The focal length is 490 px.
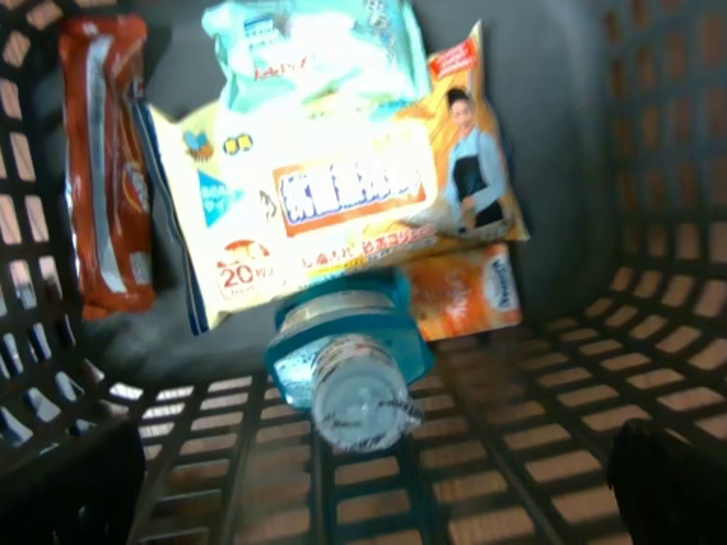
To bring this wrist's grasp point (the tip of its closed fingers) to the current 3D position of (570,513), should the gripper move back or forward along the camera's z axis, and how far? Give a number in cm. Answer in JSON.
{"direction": "forward", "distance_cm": 6.8}

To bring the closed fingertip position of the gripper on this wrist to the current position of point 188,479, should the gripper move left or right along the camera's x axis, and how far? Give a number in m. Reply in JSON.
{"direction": "left", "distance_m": 0.076}

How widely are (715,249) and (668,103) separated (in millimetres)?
88

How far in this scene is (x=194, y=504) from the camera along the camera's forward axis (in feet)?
0.638

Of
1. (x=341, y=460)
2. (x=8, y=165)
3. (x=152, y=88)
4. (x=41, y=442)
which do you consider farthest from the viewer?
(x=152, y=88)

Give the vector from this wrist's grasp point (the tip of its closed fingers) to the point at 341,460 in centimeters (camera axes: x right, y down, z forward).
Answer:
(-1.0, 4.7, 11.5)

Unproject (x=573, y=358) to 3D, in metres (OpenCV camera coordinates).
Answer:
(0.116, 0.047, 0.269)

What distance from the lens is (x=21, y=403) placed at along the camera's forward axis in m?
0.242

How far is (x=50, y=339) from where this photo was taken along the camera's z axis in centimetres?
27.8

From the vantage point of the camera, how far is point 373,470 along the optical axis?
202mm

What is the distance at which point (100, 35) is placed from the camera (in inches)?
11.11

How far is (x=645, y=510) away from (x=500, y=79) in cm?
29.1

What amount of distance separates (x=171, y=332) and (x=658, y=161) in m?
0.321

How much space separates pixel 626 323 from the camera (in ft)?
0.947

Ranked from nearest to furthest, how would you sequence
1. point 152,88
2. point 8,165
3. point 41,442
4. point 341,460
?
point 341,460 < point 41,442 < point 8,165 < point 152,88

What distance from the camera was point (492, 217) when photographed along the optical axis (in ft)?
0.984

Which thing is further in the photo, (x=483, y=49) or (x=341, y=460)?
(x=483, y=49)

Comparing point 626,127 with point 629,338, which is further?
point 626,127

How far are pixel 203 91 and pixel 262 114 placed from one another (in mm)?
51

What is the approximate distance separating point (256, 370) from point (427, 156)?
170mm

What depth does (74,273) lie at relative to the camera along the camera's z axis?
29.9 centimetres

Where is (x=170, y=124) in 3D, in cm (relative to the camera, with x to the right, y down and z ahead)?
(-11.1, -8.5, 28.3)

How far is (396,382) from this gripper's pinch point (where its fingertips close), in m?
0.064

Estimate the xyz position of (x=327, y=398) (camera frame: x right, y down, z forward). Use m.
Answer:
(-0.011, 0.040, 0.155)

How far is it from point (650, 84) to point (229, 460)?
313 millimetres

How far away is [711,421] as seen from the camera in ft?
0.638

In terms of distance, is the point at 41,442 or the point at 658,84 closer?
the point at 41,442
